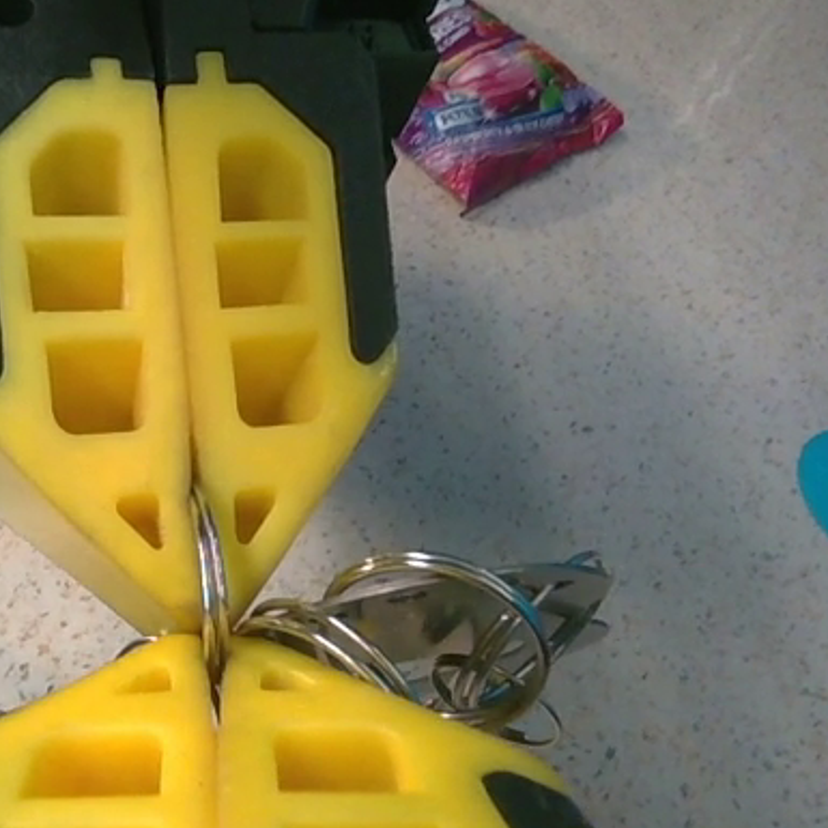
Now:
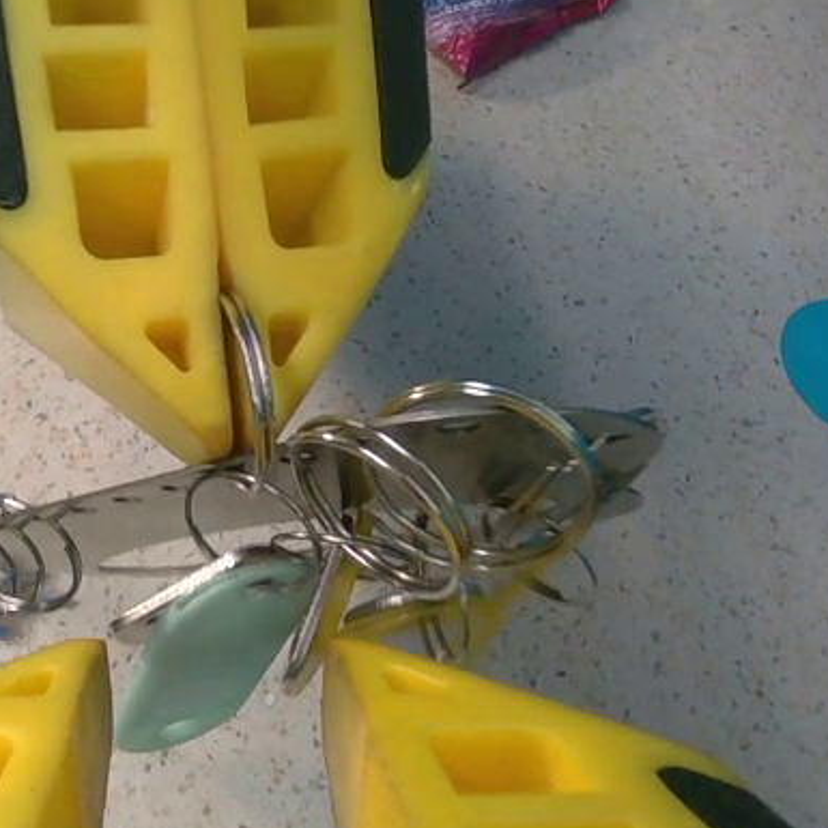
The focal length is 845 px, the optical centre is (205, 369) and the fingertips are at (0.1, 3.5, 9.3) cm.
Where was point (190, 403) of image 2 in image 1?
[161, 581]
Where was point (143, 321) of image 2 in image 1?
[114, 497]
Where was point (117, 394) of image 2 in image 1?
[88, 571]
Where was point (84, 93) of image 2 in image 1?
[63, 276]
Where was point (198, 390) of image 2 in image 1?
[170, 567]
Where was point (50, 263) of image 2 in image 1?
[22, 439]
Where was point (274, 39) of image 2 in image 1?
[246, 232]
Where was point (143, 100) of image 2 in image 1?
[119, 283]
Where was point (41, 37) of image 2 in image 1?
[23, 226]
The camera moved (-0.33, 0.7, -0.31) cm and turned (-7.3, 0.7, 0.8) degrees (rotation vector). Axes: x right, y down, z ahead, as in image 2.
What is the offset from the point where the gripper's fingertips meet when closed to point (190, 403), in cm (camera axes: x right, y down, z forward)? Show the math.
Match in image 1: (161, 581)
Lens distortion: small
Corrected for the turn = (161, 581) rotated by (7.3, -0.7, -0.8) degrees = (154, 470)
Parallax in y = 470 - 403 = 67 px
Pixels from centre = 470 - 369 = 101 px
Depth = (focal length * move down - pixels from centre * move ahead) / parallax = (845 * 0.7 - 101 * (-0.31)) / 67 = (591.5 - (-31.31)) / 67 = 622.81 / 67 = 9.3 cm
Right of the camera = (x - centre x) * depth / focal length = (190 - 205) * 9.3 / 845 = -0.2 cm
Down from the camera = (y - centre y) * depth / focal length = (403 - 369) * 9.3 / 845 = 0.4 cm
Offset = (right, down, depth) - fingertips = (-0.2, 0.4, 9.3) - (0.1, 3.5, 9.3) = (-0.3, -3.1, 0.0) cm
If I closed now, would that point be between the fingertips? no
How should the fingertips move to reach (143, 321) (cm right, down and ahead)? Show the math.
Match in image 1: (114, 497)
Lens distortion: small
Corrected for the turn = (114, 497) rotated by (7.3, -0.7, -0.8) degrees = (106, 390)
Parallax in y = 390 - 321 = 69 px
Pixels from centre = 390 - 369 = 21 px
Depth = (focal length * move down - pixels from centre * move ahead) / parallax = (845 * 0.7 - 21 * (-0.31)) / 69 = (591.5 - (-6.51)) / 69 = 598.01 / 69 = 8.7 cm
Right of the camera = (x - centre x) * depth / focal length = (143 - 205) * 8.7 / 845 = -0.6 cm
Down from the camera = (y - centre y) * depth / focal length = (321 - 369) * 8.7 / 845 = -0.5 cm
Offset = (right, down, depth) - fingertips = (-0.6, -0.5, 8.7) - (0.1, 3.5, 9.3) = (-0.7, -4.0, -0.6) cm
If I closed now, would that point be between the fingertips? no
